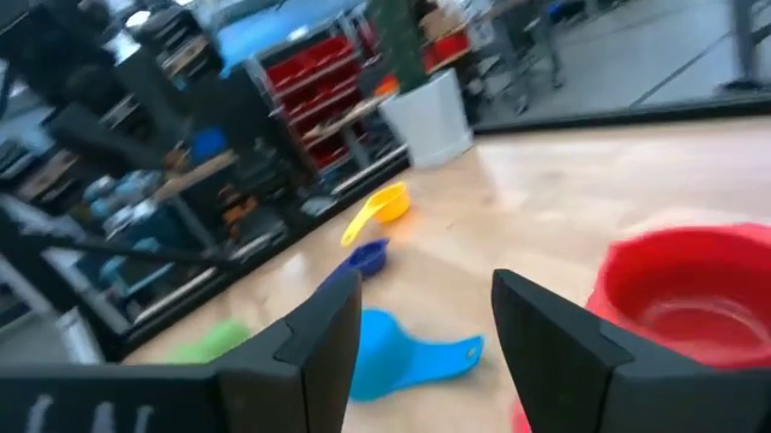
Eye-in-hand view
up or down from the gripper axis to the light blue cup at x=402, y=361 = Down.
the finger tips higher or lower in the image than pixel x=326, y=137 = Lower.
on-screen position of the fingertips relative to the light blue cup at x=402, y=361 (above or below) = Above.
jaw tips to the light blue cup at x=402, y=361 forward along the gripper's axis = 0.148 metres.
